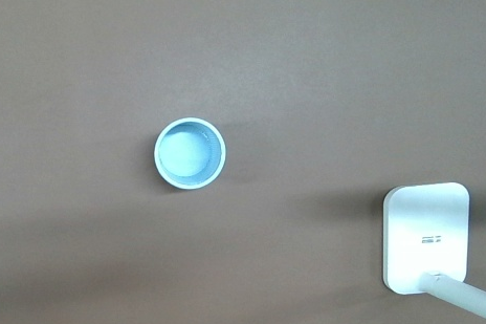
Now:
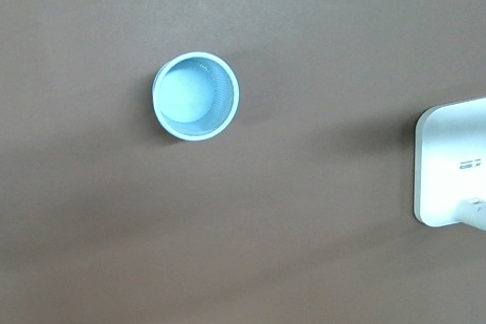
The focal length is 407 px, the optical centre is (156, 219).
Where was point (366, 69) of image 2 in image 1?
[340, 149]
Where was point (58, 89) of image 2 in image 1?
[79, 137]
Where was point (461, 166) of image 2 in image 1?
[423, 240]
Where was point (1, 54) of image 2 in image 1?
[38, 104]
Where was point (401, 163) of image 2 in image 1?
[371, 232]
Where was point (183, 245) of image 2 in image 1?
[171, 285]
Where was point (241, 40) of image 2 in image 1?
[235, 114]
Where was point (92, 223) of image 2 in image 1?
[93, 255]
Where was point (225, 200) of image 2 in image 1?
[212, 248]
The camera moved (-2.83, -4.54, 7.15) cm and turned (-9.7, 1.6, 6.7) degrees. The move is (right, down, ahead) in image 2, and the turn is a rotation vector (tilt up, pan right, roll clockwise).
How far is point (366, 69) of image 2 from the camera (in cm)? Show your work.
Same point in image 1: (340, 149)
Lens distortion: small
Without the rotation = (340, 149) rotated by (9.7, -1.6, -6.7) degrees = (321, 55)
Shift in x = 321 − 366 = -45 px
Pixels from centre = 321 − 156 = 165 px
Depth = (focal length × move right − pixels from centre × move ahead) ÷ shift = (407 × (-2.83) − 165 × 7.15) ÷ (-45) = (-1151.81 − 1179.75) ÷ (-45) = -2331.56 ÷ (-45) = 51.8 cm
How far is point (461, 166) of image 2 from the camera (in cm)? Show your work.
Same point in image 1: (423, 240)
Lens distortion: small
Without the rotation = (423, 240) rotated by (9.7, -1.6, -6.7) degrees = (407, 141)
Shift in x = 407 − 461 = -54 px
Pixels from centre = 407 − 156 = 251 px
Depth = (focal length × move right − pixels from centre × move ahead) ÷ shift = (407 × (-2.83) − 251 × 7.15) ÷ (-54) = (-1151.81 − 1794.65) ÷ (-54) = -2946.46 ÷ (-54) = 54.6 cm
